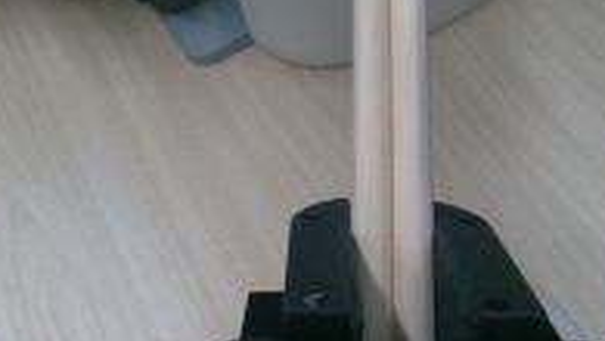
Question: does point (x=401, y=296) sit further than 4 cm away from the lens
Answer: Yes.

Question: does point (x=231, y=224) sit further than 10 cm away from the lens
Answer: Yes.

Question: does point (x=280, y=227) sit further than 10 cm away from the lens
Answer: Yes.

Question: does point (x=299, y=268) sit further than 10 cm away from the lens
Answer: No.

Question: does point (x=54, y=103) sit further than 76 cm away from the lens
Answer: No.

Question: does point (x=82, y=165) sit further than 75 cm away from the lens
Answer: No.

